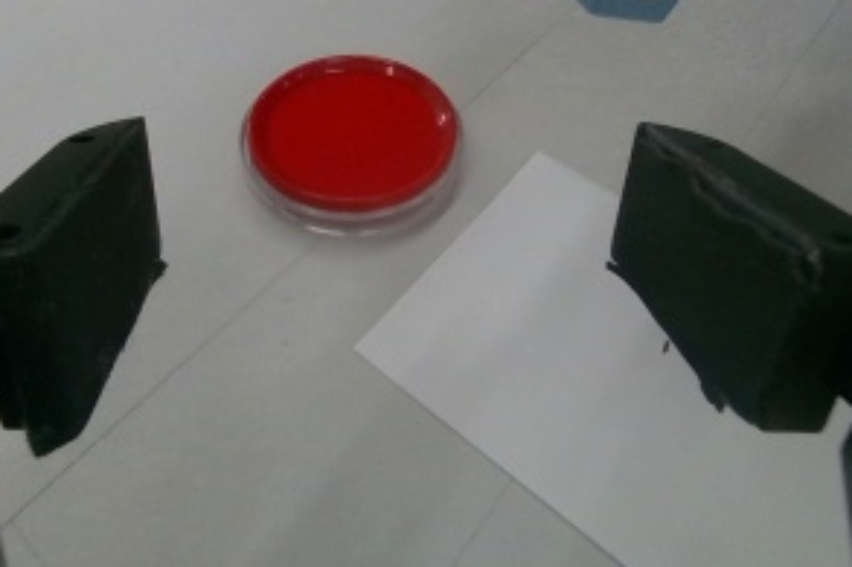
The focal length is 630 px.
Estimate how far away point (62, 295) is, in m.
0.074
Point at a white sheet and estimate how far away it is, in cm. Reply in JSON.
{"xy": [519, 341], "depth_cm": 19.2}
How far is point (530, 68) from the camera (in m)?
0.270
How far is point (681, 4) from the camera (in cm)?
29.6
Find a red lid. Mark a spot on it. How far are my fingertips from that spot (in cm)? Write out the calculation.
Where the fingertips would meet: at (374, 191), depth: about 10.8 cm
Red lid: at (353, 120), depth: about 23.5 cm
Forward = object depth - fingertip depth = 23.5 - 10.8 = 12.7 cm
Right of the fingertips: about -0.2 cm
Down from the fingertips: about -3.2 cm
Distance = sqrt(forward^2 + right^2 + down^2) = sqrt(12.7^2 + (-0.2)^2 + (-3.2)^2) = 13.1 cm
